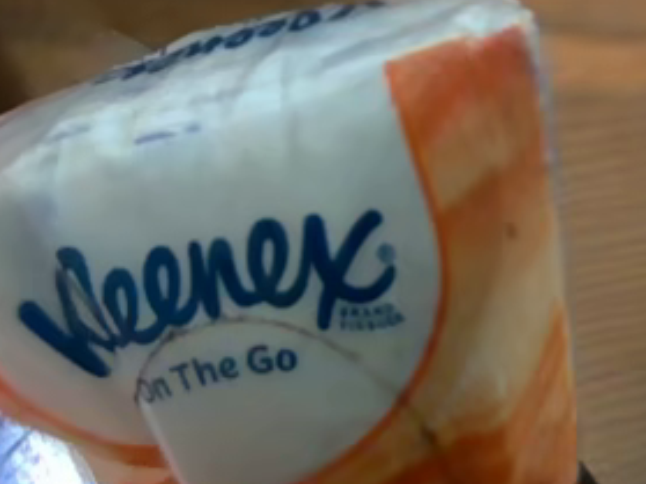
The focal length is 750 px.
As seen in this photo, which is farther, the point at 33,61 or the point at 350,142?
the point at 33,61

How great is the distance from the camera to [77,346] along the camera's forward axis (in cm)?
6.4

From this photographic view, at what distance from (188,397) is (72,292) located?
0.012m

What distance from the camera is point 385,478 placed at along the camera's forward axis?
0.064 metres

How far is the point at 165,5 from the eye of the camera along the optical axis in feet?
0.574

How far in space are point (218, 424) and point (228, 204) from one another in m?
0.018

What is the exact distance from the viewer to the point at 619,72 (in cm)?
21.8

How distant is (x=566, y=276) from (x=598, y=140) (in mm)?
43

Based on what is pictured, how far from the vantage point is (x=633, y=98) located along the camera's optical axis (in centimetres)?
22.1

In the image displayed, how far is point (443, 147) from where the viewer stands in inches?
2.26

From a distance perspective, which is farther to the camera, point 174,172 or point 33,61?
point 33,61

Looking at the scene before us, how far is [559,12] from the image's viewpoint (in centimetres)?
20.9

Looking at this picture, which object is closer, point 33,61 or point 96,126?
point 96,126

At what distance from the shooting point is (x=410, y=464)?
0.208 ft

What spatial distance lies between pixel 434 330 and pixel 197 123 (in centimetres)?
2.5

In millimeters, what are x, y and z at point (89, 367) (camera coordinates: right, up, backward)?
(-19, -10, -65)

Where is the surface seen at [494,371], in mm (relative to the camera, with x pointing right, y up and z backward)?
(14, -11, -63)

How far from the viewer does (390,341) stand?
0.060m

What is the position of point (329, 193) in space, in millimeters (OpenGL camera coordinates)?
(1, 4, -57)

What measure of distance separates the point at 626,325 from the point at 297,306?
20.2 centimetres
